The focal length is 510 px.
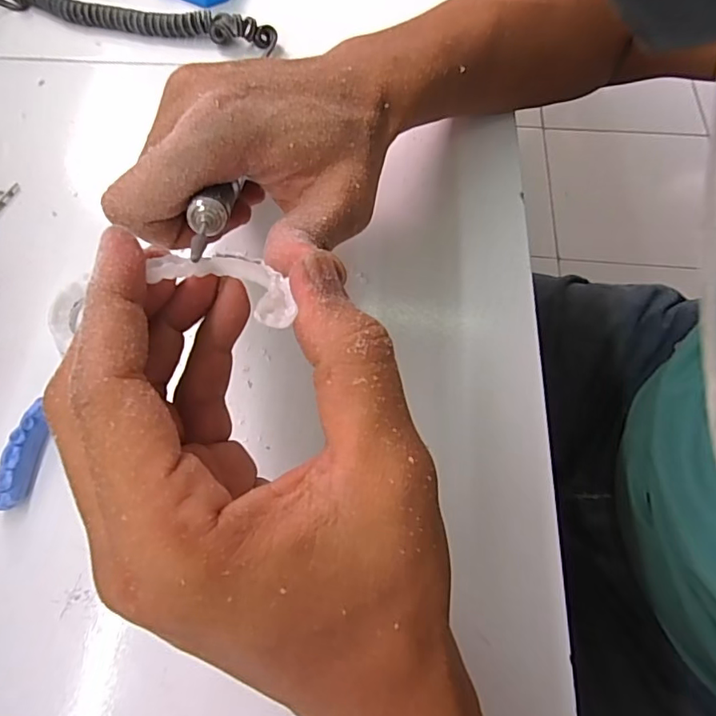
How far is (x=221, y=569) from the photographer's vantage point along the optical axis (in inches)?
4.74

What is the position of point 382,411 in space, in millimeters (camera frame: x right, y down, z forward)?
(6, 13, 137)

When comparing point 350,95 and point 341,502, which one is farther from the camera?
point 350,95

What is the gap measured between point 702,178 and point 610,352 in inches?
37.39

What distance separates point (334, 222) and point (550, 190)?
117.9 centimetres

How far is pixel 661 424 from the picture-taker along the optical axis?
38.0cm

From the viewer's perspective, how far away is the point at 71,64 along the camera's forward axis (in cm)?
33.3

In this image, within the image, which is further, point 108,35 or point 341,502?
point 108,35

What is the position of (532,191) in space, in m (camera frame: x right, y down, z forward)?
(0.403, -0.397, 1.215)

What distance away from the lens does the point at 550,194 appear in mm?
1224

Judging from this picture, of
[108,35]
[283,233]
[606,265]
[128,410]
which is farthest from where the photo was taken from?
[606,265]

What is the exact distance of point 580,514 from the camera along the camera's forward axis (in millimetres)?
475

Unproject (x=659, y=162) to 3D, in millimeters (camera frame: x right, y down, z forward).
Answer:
(667, -444, 1181)

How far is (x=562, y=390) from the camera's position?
523 mm

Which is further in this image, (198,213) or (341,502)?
(198,213)

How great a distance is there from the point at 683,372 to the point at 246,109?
0.355 m

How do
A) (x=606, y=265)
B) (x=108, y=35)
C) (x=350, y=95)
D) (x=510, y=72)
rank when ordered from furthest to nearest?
(x=606, y=265)
(x=108, y=35)
(x=510, y=72)
(x=350, y=95)

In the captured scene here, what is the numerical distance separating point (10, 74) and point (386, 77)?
303mm

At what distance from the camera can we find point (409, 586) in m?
0.140

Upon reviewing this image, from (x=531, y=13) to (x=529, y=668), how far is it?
0.316 meters

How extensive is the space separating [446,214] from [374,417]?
0.203 metres

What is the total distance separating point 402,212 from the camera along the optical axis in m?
0.301

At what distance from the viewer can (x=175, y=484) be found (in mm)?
123
